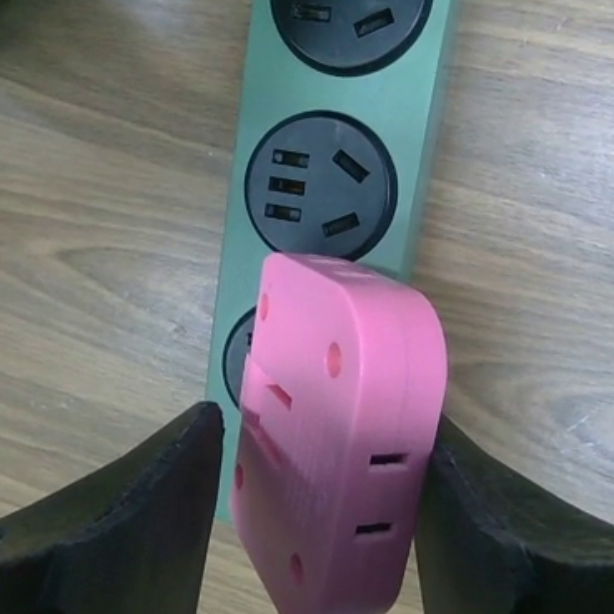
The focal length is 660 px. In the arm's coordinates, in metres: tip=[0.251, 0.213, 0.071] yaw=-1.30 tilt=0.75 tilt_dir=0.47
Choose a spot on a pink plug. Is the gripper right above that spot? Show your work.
Pink plug: pixel (331, 358)
Going straight down, the gripper lands at: (311, 414)
Error right in the picture ≈ 0.012 m
Error up in the picture ≈ 0.020 m
Picture right, in the arm's axes = (cos(yaw), sin(yaw)) = (cos(-1.30), sin(-1.30)) = (0.267, -0.964)
Picture up, in the arm's axes = (-sin(yaw), cos(yaw)) = (0.964, 0.267)
Move = error right · picture right + error up · picture up = 0.012 · (0.267, -0.964) + 0.020 · (0.964, 0.267) = (0.022, -0.006) m
Goal = tip + move = (0.251, 0.213) + (0.022, -0.006) = (0.273, 0.207) m
Length of the move = √(0.022² + (-0.006)²) = 0.023 m
Lined up (within 0.02 m)? 0.023 ≥ 0.02, so no
